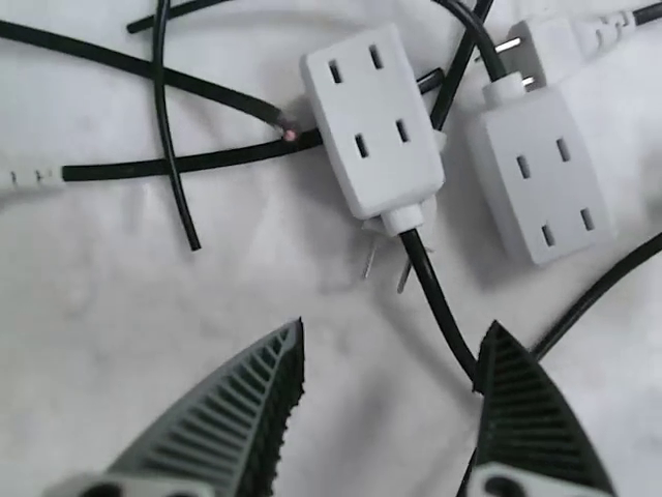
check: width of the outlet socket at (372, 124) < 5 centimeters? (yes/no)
yes
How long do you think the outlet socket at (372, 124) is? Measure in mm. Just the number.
50
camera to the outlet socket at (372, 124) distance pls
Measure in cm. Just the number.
13.1
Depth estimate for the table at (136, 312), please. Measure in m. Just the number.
0.157
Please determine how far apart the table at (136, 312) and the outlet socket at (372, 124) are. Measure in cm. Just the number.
9.9
